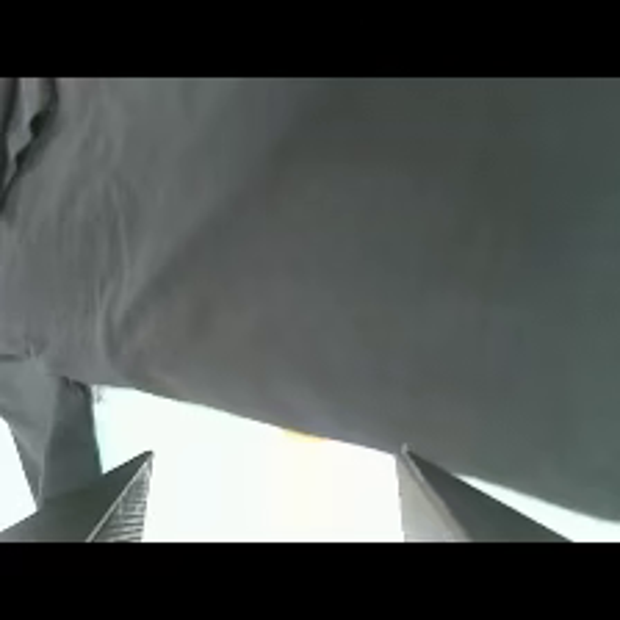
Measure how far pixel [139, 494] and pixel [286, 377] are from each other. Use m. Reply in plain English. Straight-line distance, pixel [139, 494] to pixel [286, 377]: 0.158 m.
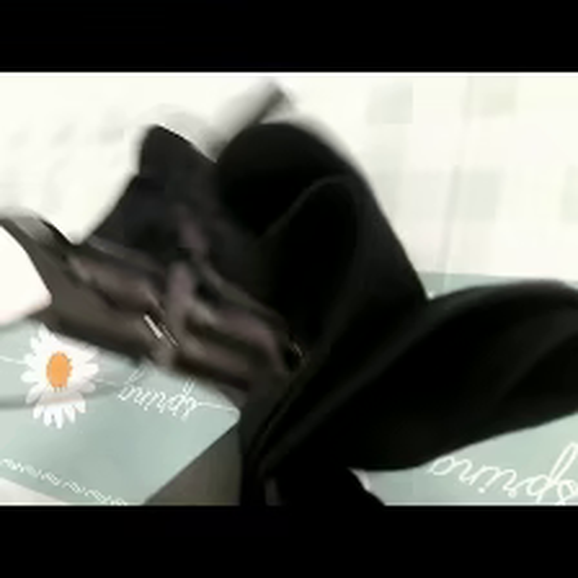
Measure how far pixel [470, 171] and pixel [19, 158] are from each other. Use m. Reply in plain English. Straight-line distance, pixel [470, 171] to pixel [19, 158]: 0.537 m.
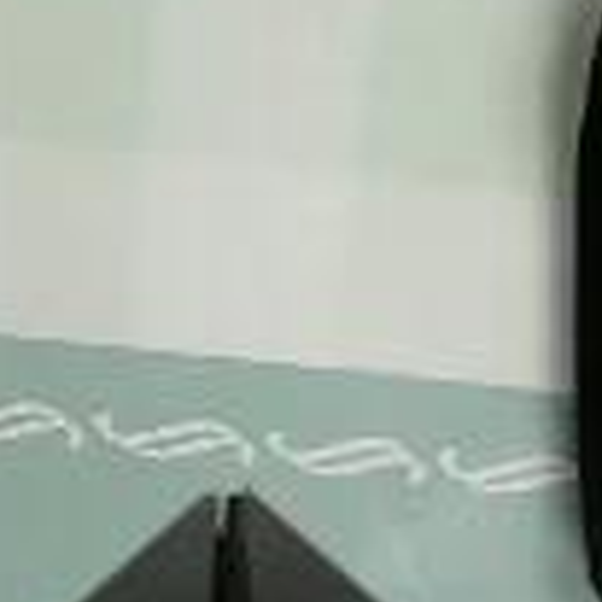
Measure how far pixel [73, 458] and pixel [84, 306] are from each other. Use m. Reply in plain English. Straight-line distance, pixel [73, 458] to pixel [84, 306]: 0.035 m.
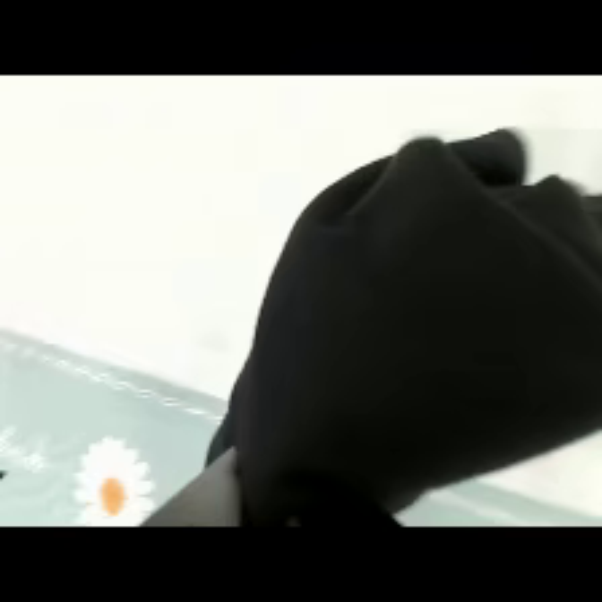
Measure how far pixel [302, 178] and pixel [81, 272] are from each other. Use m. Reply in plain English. Straight-line distance, pixel [302, 178] to pixel [81, 272]: 0.306 m.
